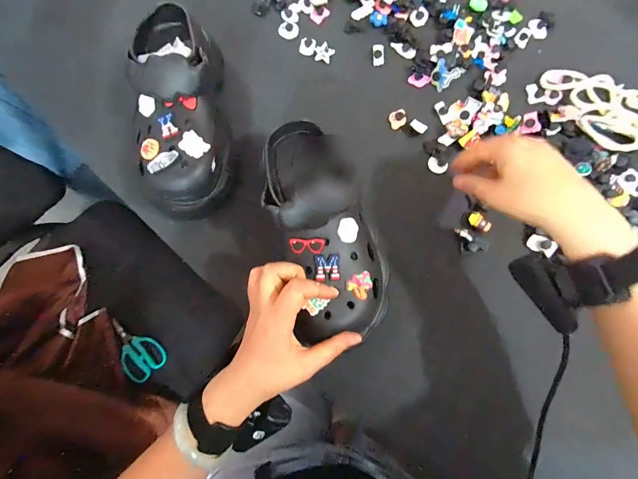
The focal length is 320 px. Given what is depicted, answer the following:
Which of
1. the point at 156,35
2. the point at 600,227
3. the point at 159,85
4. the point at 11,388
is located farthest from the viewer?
the point at 11,388

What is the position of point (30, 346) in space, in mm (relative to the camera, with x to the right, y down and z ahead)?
(-556, 207, 624)

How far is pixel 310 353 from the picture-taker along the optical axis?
0.29m

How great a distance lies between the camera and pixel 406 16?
1.492 ft

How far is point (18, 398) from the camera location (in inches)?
22.98

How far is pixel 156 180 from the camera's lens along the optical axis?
1.131 ft

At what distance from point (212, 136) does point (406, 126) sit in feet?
0.80

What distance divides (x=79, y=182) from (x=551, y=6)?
1097 millimetres

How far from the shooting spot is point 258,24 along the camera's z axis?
45.6 centimetres

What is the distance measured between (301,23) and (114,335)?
2.257 feet

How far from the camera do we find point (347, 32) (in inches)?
17.94

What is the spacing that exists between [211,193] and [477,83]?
373 millimetres

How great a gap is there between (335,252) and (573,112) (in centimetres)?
37.3

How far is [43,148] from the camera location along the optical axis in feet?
2.61

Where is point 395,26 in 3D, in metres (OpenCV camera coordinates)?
(0.107, -0.297, 0.453)

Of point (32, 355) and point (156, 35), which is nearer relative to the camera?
point (156, 35)

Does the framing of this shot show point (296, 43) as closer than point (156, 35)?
No

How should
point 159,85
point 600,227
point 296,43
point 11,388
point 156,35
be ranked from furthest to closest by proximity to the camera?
1. point 11,388
2. point 296,43
3. point 156,35
4. point 159,85
5. point 600,227

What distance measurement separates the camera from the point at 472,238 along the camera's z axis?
38.0 cm

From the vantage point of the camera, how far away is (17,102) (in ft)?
2.16

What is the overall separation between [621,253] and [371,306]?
0.19 m

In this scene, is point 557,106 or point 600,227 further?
point 557,106

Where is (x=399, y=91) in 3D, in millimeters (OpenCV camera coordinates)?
(108, -198, 436)
